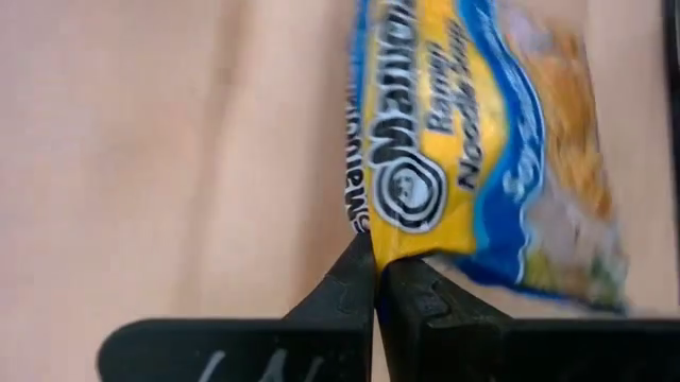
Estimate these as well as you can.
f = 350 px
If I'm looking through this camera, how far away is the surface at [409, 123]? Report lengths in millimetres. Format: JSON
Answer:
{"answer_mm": 99}
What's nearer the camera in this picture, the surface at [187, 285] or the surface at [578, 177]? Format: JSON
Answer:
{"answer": "surface at [578, 177]"}
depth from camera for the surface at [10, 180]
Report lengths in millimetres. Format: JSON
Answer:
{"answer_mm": 141}
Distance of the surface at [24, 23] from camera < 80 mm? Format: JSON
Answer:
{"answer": false}
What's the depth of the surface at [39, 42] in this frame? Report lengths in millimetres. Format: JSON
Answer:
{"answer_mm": 152}
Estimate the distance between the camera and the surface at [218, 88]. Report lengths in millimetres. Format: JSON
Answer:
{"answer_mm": 156}
